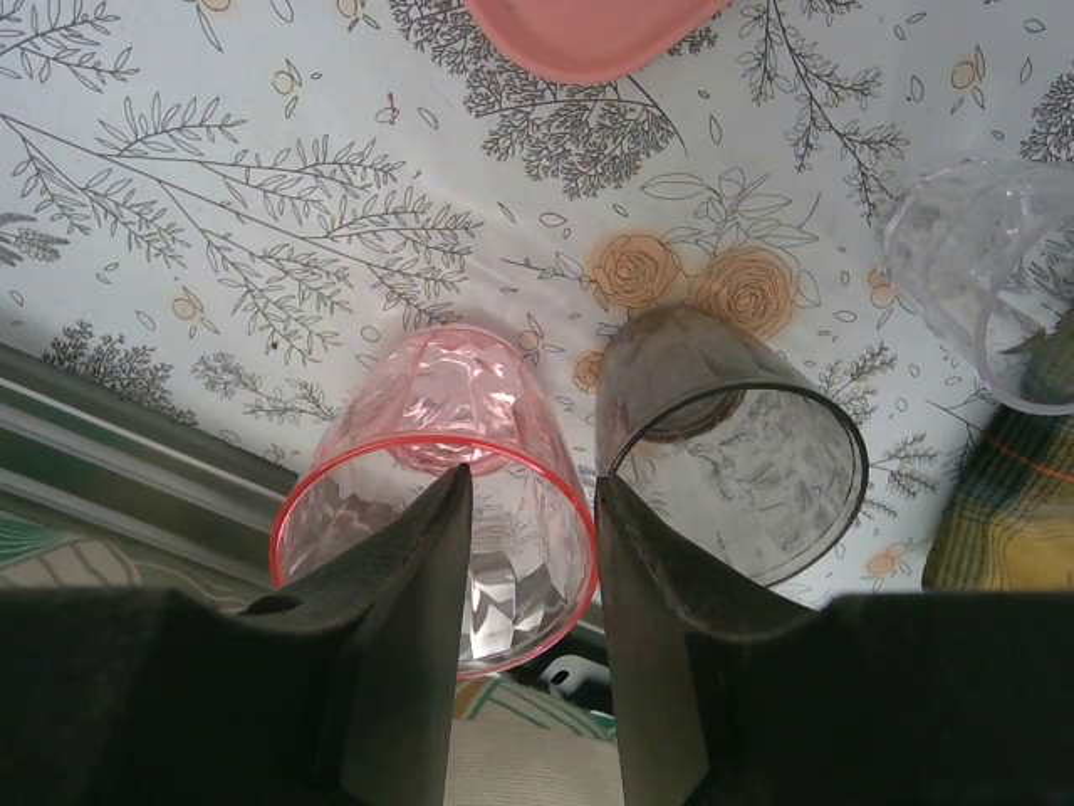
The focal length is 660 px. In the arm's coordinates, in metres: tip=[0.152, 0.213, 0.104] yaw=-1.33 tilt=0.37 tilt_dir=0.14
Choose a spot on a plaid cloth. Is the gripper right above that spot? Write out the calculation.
Plaid cloth: at (1004, 538)
Spot straight below the gripper: (526, 324)
Error right in the picture ≈ 0.193 m
Error up in the picture ≈ -0.090 m
Picture right, in the arm's axes = (cos(yaw), sin(yaw)) = (cos(-1.33), sin(-1.33)) = (0.238, -0.971)
Picture up, in the arm's axes = (-sin(yaw), cos(yaw)) = (0.971, 0.238)
Move = error right × picture right + error up × picture up = 0.193 × (0.238, -0.971) + (-0.090) × (0.971, 0.238) = (-0.041, -0.209) m
New position = tip + move = (0.152, 0.213) + (-0.041, -0.209) = (0.111, 0.004) m
Length of the move = √((-0.041)² + (-0.209)²) = 0.213 m
Lined up (within 0.02 m)? 0.213 ≥ 0.02, so no
